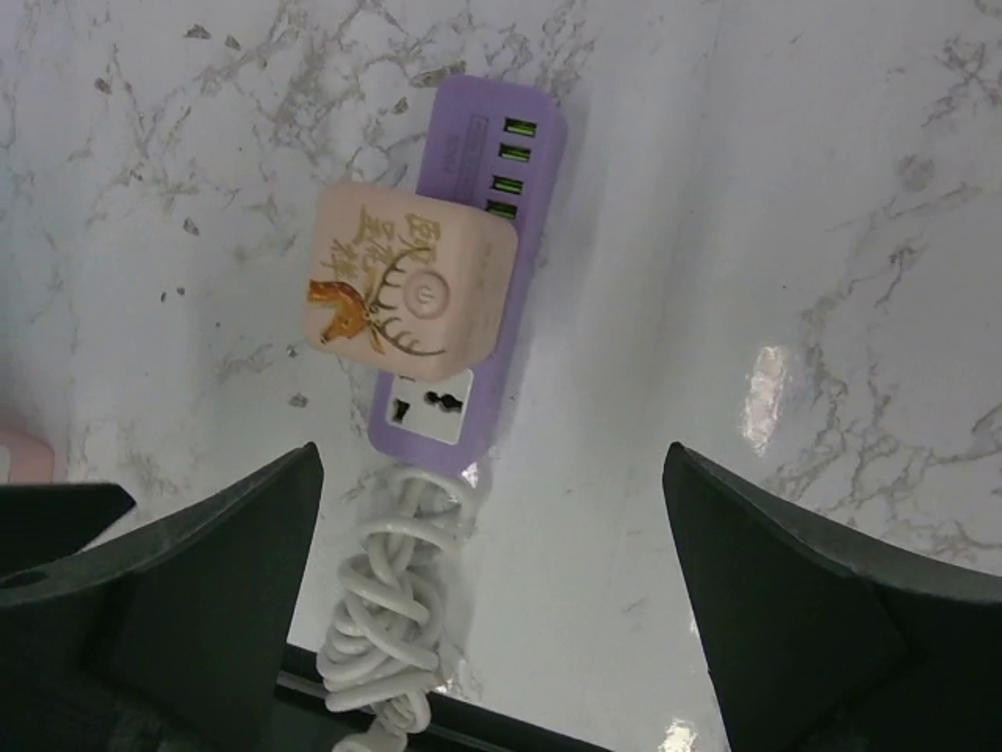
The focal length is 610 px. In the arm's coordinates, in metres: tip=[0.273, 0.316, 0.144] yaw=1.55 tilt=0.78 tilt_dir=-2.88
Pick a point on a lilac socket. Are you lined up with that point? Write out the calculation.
Lilac socket: at (472, 113)
Spot straight below the gripper: (570, 388)
Offset right in the image ≈ -0.033 m
Offset up in the image ≈ 0.110 m
Image right, in the arm's axes = (cos(yaw), sin(yaw)) = (cos(1.55), sin(1.55)) = (0.021, 1.000)
Image up, in the arm's axes = (-sin(yaw), cos(yaw)) = (-1.000, 0.021)
Move = offset right · image right + offset up · image up = -0.033 · (0.021, 1.000) + 0.110 · (-1.000, 0.021) = (-0.111, -0.031) m
New position = tip + move = (0.273, 0.316) + (-0.111, -0.031) = (0.162, 0.285) m
Length of the move = √((-0.111)² + (-0.031)²) = 0.115 m
Lined up (within 0.02 m)? 0.115 ≥ 0.02, so no
